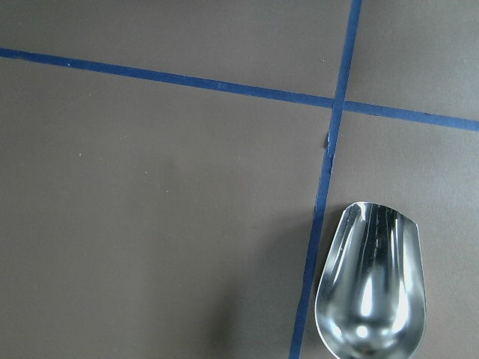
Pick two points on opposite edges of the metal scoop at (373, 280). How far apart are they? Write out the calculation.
Actual span: about 9.7 cm
Opposite edges: (319, 280), (423, 280)
Apparent span = 423 - 319 = 104 px
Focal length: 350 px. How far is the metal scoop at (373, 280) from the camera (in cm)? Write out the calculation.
Distance from the camera = focal length * actual span / apparent span = 350 * 9.7 / 104 = 32.6 cm
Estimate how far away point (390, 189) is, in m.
0.352
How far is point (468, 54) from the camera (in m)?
0.349
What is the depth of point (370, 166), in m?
0.353
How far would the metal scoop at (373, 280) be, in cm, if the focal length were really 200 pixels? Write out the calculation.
Distance from the camera = focal length * actual span / apparent span = 200 * 9.7 / 104 = 18.7 cm
